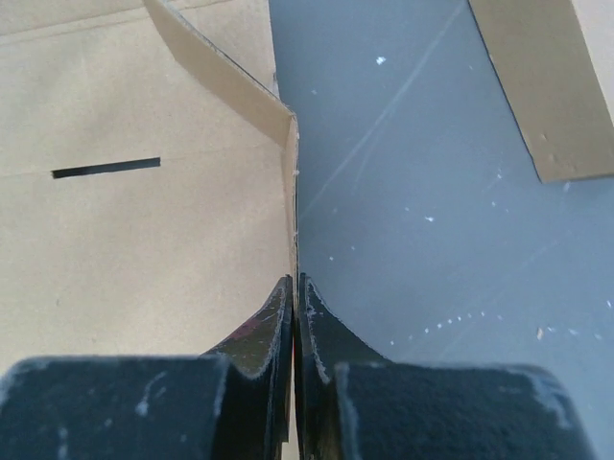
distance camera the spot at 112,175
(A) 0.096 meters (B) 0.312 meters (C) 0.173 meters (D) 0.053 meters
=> C
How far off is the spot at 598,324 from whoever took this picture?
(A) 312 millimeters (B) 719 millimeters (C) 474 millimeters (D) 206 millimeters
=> A
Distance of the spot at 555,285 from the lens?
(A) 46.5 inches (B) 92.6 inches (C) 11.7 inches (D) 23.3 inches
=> C
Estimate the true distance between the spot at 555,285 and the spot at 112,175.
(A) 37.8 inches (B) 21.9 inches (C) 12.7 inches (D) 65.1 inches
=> C
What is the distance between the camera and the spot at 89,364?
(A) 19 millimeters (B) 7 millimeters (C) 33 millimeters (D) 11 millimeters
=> C
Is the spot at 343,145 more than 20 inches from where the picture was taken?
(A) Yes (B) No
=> B
